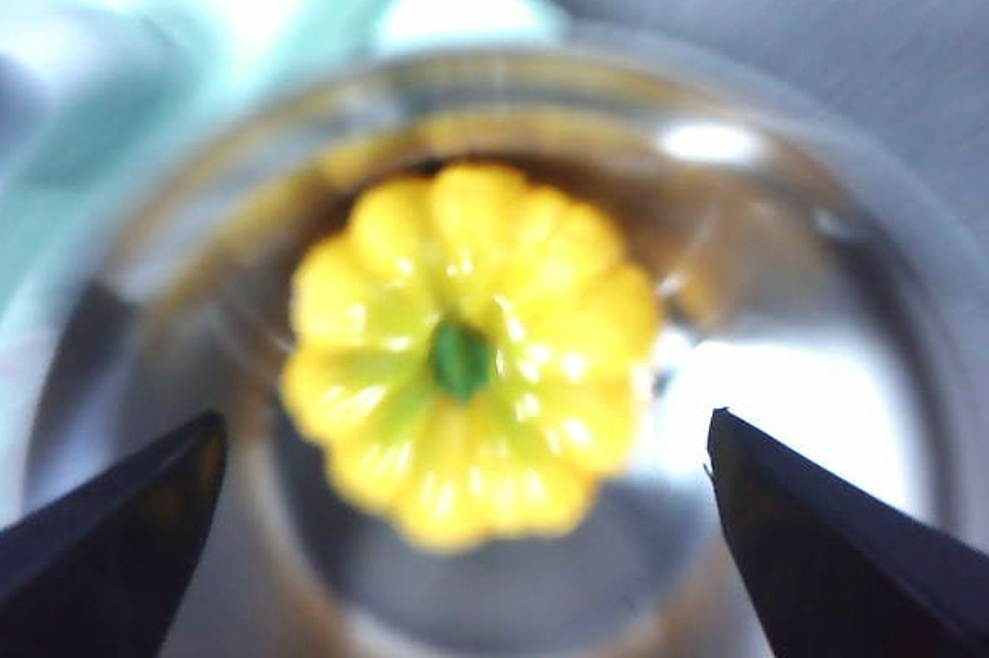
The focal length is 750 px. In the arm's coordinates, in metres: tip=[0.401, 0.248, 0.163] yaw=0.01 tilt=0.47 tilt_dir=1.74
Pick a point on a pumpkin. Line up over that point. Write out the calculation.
Pumpkin: pixel (468, 347)
Going straight down, the gripper lands at: (478, 420)
Error right in the picture ≈ -0.002 m
Error up in the picture ≈ 0.014 m
Picture right, in the arm's axes = (cos(yaw), sin(yaw)) = (cos(0.01), sin(0.01)) = (1.000, 0.010)
Picture up, in the arm's axes = (-sin(yaw), cos(yaw)) = (-0.010, 1.000)
Move = error right * picture right + error up * picture up = -0.002 * (1.000, 0.010) + 0.014 * (-0.010, 1.000) = (-0.002, 0.014) m
Goal = tip + move = (0.401, 0.248) + (-0.002, 0.014) = (0.399, 0.262) m
Length of the move = sqrt((-0.002)^2 + 0.014^2) = 0.014 m
Lined up to begin with (within 0.02 m)? 0.014 < 0.02, so yes
